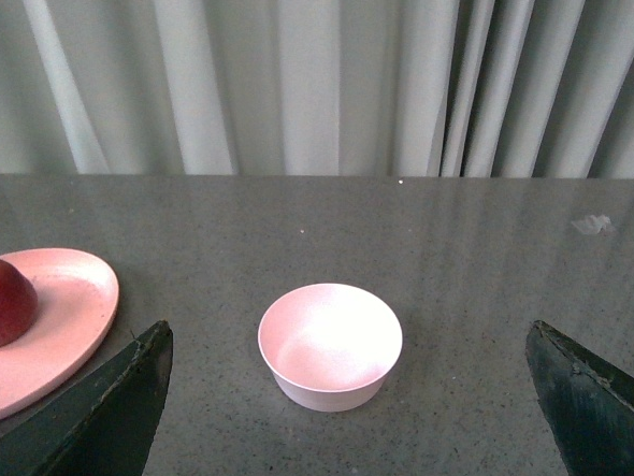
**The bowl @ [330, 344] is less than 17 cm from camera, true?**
No

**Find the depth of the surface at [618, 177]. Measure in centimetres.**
70.7 cm

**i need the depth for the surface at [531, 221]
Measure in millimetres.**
598 mm

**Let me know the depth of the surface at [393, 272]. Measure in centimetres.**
50.1 cm

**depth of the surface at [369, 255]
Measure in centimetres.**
53.0 cm

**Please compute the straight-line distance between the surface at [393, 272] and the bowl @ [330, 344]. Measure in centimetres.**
13.5 cm

